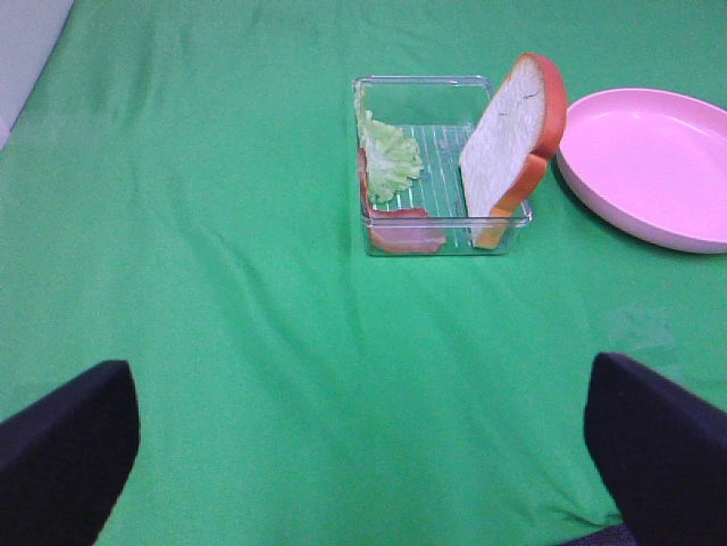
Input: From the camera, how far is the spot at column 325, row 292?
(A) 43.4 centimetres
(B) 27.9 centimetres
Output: A
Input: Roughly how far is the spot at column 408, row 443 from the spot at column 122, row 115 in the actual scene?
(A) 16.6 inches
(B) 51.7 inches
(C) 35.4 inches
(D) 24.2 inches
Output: A
